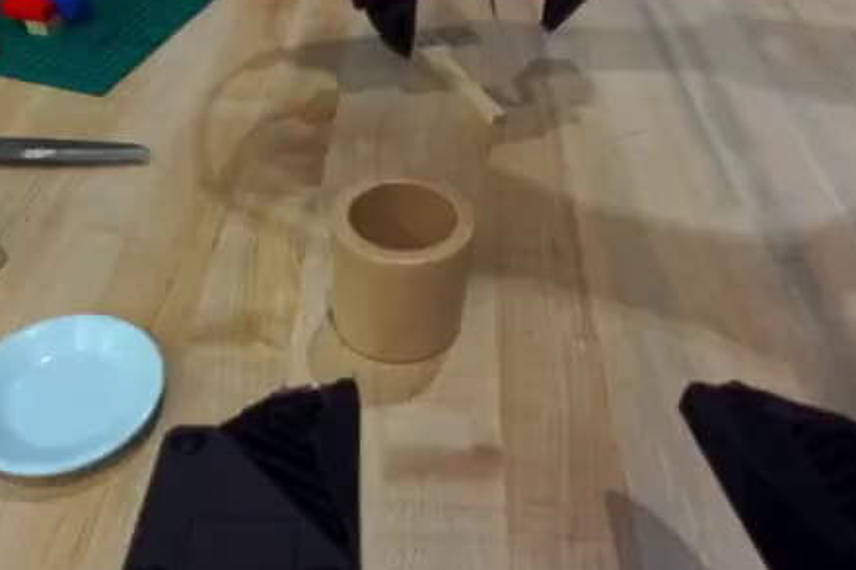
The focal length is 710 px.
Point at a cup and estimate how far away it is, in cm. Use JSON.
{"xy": [403, 267], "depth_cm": 26.4}
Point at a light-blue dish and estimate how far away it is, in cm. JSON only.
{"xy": [63, 393], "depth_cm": 28.5}
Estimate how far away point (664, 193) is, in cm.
38.4
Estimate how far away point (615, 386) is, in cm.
29.6
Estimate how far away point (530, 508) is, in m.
0.258
